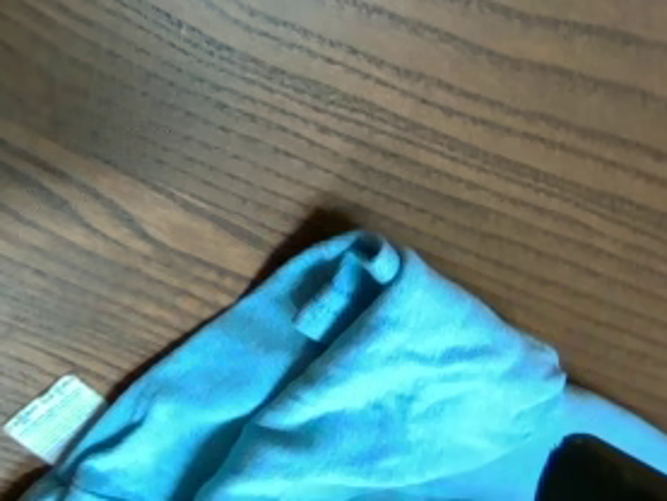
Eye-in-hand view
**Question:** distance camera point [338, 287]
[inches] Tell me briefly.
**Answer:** From the lens, point [338, 287] is about 8.6 inches away.

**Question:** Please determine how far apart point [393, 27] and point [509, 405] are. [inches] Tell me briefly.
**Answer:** From point [393, 27] to point [509, 405] it is 4.2 inches.

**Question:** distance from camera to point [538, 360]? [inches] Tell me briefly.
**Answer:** The z-distance from the camera to point [538, 360] is 9.4 inches.

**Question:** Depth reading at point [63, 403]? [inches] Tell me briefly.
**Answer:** Measured from the camera, point [63, 403] is 8.6 inches away.

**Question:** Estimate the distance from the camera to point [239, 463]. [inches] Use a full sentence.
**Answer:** In this image, the depth of point [239, 463] is roughly 8.8 inches.

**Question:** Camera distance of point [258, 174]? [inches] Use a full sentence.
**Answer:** Seen from the camera, point [258, 174] lies at a depth of 8.2 inches.

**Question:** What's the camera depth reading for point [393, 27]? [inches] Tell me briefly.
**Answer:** The photo places point [393, 27] at a depth of 8.0 inches.

